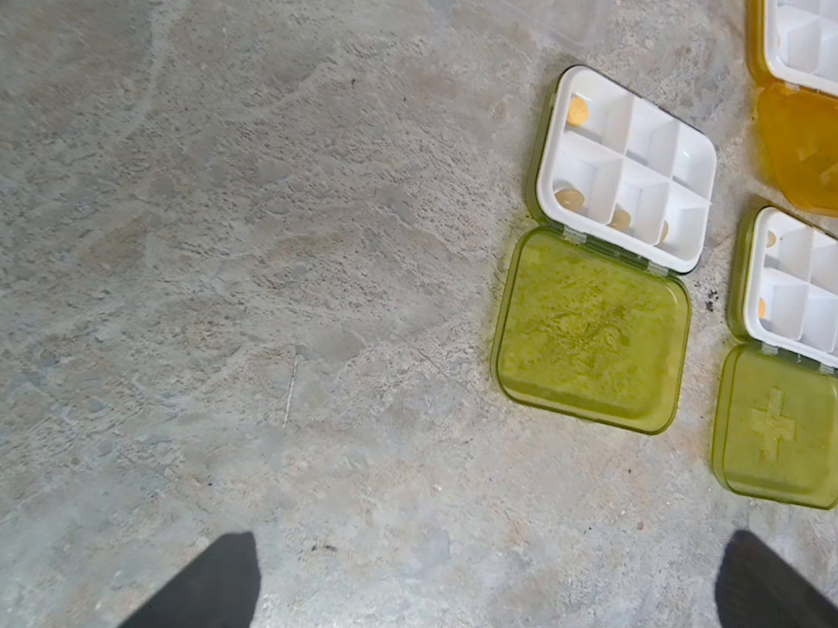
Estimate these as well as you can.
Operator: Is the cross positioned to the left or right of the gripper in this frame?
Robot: right
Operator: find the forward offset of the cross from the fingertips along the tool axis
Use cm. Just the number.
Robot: 14.0
